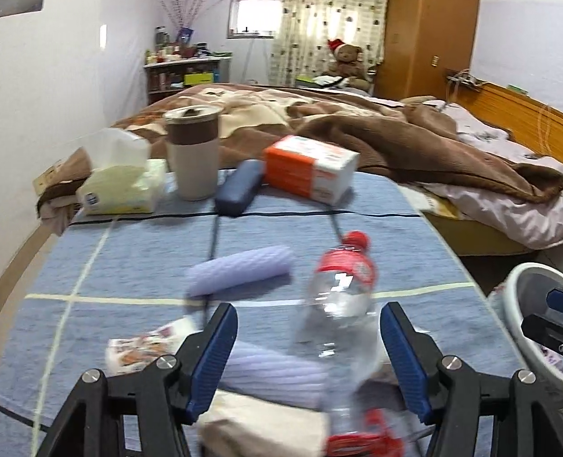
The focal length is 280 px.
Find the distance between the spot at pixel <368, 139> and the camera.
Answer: Estimated at 73.2 cm.
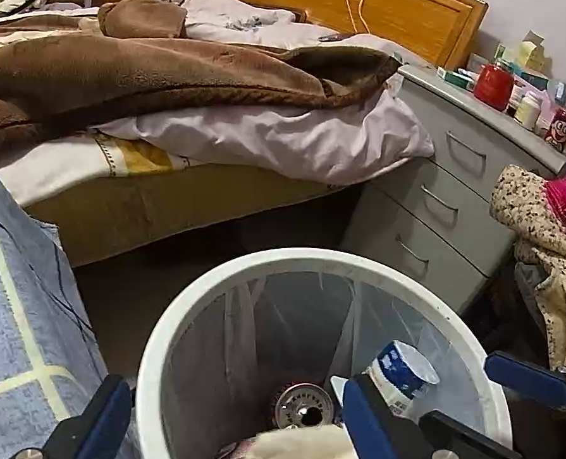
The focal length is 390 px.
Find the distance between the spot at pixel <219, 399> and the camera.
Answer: Estimated at 28.1 cm.
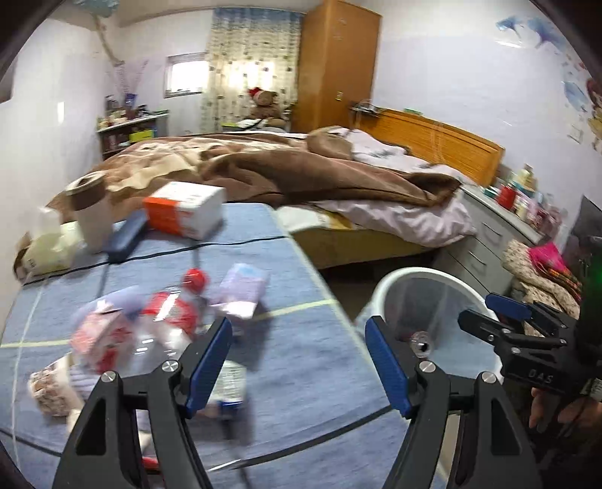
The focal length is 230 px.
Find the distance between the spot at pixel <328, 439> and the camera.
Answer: Estimated at 15.7 cm.
